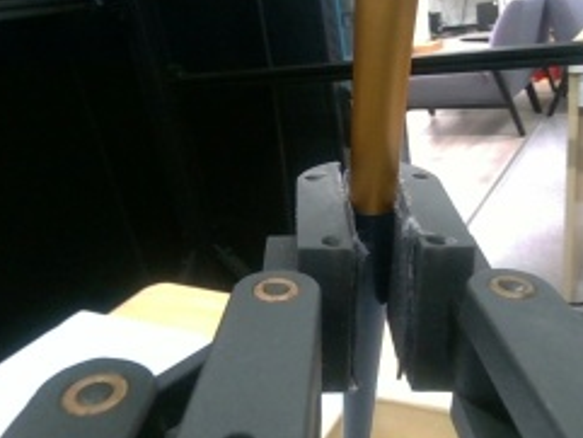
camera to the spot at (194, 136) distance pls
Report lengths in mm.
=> That's 1531 mm.
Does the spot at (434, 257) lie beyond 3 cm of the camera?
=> yes
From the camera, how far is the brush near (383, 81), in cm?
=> 9.1 cm, roughly.
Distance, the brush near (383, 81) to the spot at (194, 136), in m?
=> About 1.484 m apart.
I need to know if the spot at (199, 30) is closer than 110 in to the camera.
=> yes
